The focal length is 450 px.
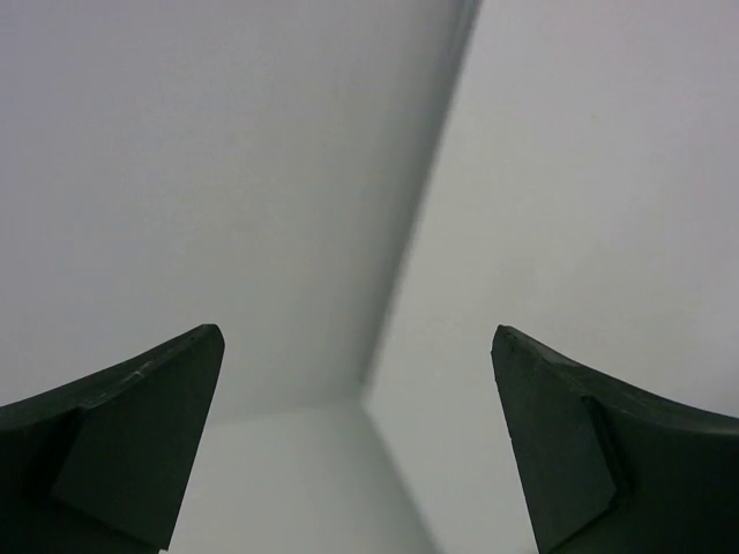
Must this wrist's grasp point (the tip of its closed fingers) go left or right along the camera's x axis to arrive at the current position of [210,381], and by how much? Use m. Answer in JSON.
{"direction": "left", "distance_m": 0.045}

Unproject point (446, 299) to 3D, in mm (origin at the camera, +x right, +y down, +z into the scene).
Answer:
(84, 18, 515)

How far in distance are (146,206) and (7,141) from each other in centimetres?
13.5

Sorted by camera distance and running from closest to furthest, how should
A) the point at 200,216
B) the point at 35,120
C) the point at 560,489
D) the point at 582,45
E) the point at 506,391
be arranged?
the point at 560,489
the point at 506,391
the point at 582,45
the point at 35,120
the point at 200,216

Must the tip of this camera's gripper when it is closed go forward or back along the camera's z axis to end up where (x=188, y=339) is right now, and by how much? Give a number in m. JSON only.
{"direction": "back", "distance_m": 0.024}

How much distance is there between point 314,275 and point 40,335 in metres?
0.36

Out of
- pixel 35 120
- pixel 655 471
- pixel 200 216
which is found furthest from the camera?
pixel 200 216

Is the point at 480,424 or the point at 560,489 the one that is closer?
the point at 560,489

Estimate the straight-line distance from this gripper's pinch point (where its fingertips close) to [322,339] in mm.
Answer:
619

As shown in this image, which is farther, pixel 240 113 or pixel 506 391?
pixel 240 113

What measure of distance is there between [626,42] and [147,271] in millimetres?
553

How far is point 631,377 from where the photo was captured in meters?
0.33

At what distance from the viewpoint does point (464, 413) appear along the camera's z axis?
1.620 feet

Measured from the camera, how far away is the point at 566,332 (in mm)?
373

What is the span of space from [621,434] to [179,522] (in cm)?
69.4

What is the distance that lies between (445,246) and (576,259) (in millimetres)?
174

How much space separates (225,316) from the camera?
65.6cm

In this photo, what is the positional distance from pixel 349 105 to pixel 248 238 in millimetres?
212

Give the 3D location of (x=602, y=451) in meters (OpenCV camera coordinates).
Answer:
(0.040, 0.029, 0.078)

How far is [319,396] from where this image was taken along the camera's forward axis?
2.783ft

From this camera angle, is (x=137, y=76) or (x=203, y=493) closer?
(x=137, y=76)

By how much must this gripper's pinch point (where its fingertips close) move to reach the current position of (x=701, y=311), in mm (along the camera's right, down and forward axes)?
(214, 1, 132)

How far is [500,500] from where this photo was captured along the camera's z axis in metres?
0.45

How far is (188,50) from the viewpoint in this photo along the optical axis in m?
0.44

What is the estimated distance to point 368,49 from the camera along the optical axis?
503 millimetres

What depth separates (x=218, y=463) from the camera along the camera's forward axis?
0.70 metres

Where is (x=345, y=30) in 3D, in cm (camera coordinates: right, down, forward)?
(-2.9, -27.3, 48.3)
